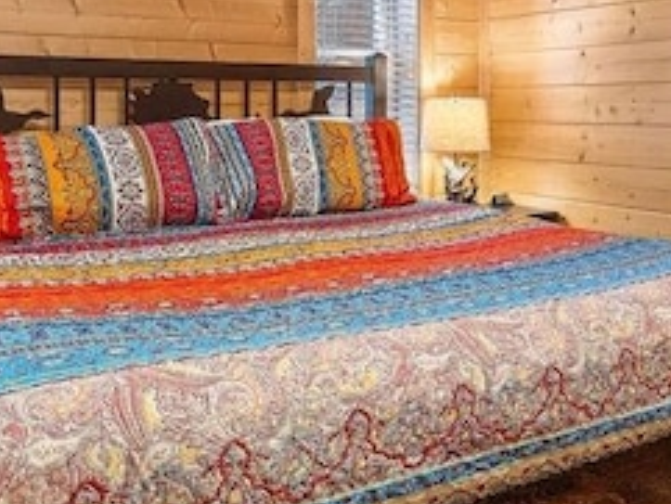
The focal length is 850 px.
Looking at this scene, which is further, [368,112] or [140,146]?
[368,112]

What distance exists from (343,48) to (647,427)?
8.40 feet

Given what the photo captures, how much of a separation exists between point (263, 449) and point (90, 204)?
4.93ft

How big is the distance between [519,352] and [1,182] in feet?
5.52

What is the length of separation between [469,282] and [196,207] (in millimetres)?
1155

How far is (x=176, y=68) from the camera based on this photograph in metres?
3.39

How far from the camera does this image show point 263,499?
1.37 m

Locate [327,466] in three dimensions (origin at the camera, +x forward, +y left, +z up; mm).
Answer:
(1416, 9, -329)

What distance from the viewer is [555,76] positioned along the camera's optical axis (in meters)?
3.89

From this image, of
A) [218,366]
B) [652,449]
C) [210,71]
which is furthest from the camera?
[210,71]

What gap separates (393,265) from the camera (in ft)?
7.07

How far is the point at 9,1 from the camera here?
10.3 ft

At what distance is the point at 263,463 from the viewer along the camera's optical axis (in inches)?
53.6

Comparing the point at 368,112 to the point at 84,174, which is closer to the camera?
the point at 84,174

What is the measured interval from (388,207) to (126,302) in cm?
151

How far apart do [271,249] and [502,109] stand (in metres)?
2.24

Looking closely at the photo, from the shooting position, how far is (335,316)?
1.69 m

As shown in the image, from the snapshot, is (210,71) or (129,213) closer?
(129,213)

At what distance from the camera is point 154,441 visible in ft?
4.21

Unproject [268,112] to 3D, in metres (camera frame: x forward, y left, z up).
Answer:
(3.64, 0.28, 0.61)

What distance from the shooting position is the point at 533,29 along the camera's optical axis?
398cm

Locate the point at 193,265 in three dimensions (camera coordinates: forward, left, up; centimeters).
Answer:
(219, 35, -2)

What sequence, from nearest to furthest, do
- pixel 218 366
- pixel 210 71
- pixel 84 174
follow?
pixel 218 366 < pixel 84 174 < pixel 210 71
